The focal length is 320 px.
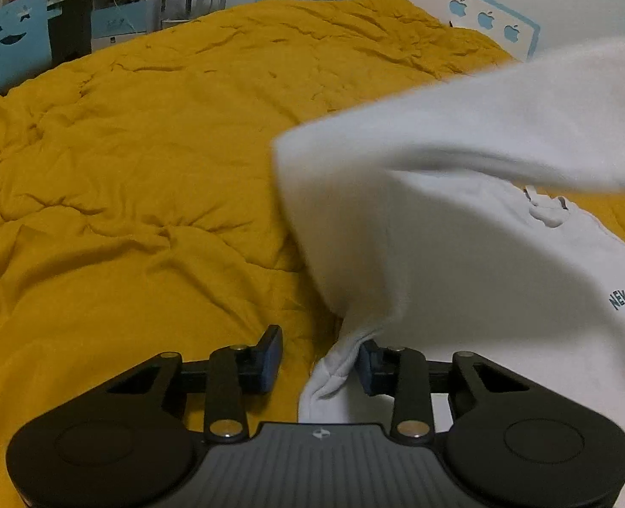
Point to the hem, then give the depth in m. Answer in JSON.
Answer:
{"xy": [336, 372], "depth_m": 0.129}

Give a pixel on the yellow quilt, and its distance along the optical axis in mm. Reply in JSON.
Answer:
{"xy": [149, 167], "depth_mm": 221}

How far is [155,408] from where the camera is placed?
0.208 ft

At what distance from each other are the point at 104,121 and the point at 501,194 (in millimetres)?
435

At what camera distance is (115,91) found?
31.6cm

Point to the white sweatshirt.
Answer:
(490, 295)

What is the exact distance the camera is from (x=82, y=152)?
8.65 inches

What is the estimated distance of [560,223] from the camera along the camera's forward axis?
1.000 feet

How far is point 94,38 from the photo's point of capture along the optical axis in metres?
1.189

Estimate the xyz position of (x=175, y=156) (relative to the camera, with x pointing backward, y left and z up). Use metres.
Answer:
(-0.237, 0.112, 0.080)

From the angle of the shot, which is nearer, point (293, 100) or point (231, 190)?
point (231, 190)

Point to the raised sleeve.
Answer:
(490,116)

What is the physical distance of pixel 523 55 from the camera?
129.5cm

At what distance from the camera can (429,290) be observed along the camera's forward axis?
184 millimetres

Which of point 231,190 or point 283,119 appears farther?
point 283,119

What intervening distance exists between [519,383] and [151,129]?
32.8 centimetres

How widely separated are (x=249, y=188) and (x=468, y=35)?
1475 millimetres

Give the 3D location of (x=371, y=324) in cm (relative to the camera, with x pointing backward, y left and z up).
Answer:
(-13.0, -2.5, -3.0)

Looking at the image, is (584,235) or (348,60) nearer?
(584,235)

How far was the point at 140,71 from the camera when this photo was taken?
377 mm

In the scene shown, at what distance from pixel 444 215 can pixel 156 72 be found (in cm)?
44.3
